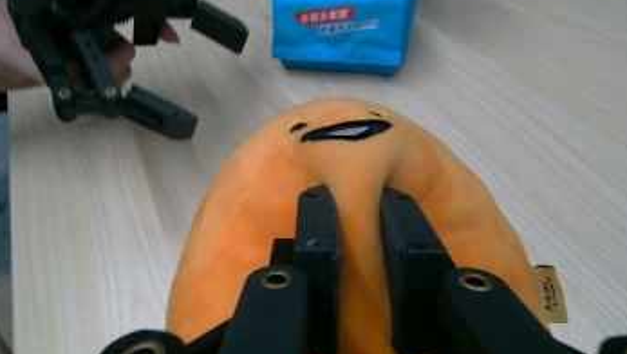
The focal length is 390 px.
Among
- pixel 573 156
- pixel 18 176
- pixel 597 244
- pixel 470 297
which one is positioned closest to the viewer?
pixel 470 297

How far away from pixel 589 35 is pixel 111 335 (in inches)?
17.46

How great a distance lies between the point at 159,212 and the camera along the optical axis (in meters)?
0.27

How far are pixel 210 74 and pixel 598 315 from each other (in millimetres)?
336

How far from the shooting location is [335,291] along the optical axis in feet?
0.24

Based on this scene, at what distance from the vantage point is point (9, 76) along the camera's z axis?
25.0 cm

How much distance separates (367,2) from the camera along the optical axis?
0.987 ft

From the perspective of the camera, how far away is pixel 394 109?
314 mm

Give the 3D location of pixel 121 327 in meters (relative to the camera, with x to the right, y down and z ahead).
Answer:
(-0.107, 0.085, 0.217)

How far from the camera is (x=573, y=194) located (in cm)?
24.9

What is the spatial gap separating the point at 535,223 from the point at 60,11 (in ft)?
1.00

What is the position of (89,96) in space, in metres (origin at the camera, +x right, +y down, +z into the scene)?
(-0.121, -0.043, 0.213)

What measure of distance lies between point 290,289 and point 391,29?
28.2cm

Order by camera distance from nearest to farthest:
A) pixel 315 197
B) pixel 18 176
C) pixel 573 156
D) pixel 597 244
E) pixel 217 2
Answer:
pixel 315 197 < pixel 597 244 < pixel 573 156 < pixel 18 176 < pixel 217 2

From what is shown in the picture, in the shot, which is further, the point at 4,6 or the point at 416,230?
the point at 4,6

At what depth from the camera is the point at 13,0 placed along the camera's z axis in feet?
0.70

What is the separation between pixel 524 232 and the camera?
235 millimetres

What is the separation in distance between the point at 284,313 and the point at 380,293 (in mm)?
31

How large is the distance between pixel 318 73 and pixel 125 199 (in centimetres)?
19.0

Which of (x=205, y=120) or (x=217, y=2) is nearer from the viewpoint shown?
(x=205, y=120)

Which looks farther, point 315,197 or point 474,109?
point 474,109

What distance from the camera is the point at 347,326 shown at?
0.270 ft

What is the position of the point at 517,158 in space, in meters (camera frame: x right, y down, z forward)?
(0.142, -0.013, 0.272)
